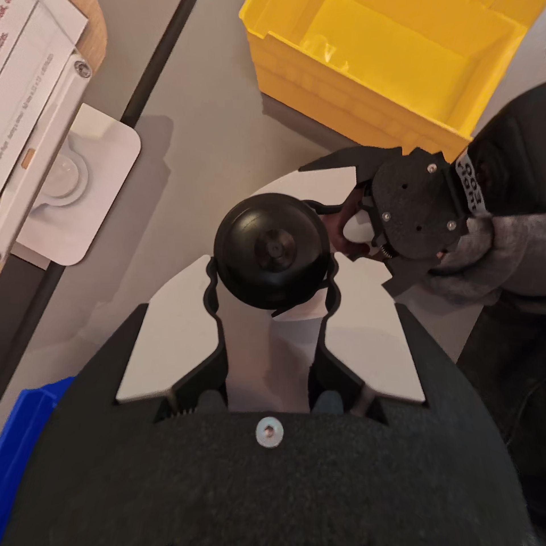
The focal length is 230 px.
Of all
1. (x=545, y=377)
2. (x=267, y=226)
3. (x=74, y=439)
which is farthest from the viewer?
(x=545, y=377)

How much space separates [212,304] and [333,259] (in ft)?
0.206

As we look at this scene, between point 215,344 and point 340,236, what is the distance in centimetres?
16.9

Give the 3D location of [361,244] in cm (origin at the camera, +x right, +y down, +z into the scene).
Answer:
(8.0, -2.6, 20.9)

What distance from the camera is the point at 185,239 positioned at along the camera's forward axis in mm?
339

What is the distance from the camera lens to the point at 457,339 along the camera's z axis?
1.082ft

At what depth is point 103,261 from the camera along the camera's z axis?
13.40 inches

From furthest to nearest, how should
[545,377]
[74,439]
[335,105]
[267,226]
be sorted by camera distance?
[545,377]
[335,105]
[267,226]
[74,439]

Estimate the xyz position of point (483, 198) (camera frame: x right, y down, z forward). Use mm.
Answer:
(110, -39, 120)

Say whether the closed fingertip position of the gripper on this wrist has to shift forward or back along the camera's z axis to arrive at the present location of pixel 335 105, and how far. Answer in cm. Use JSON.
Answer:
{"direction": "forward", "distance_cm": 14.2}

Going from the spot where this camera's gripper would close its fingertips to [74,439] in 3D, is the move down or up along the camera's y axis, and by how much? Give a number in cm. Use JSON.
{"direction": "down", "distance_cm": 4.7}

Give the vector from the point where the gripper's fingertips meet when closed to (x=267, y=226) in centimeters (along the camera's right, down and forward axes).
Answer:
(-0.2, -1.4, -2.5)

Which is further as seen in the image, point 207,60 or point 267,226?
point 207,60

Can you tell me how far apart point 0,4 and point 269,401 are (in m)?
0.471

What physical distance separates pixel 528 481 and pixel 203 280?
48.8cm

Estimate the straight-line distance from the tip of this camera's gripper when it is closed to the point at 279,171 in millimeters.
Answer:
241

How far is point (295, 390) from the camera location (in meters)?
0.334

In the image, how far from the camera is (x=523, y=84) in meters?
0.333

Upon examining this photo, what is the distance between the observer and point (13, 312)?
34.1 cm

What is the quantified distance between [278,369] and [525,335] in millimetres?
386

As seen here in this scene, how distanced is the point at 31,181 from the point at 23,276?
0.725 feet

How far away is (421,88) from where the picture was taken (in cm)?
33.5

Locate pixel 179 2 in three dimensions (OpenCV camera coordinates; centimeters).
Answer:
(-14.0, -40.6, 34.3)

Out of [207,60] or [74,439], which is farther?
[207,60]

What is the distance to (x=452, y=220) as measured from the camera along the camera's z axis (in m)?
0.154

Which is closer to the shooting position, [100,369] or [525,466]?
[100,369]

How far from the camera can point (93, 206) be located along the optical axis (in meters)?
0.338
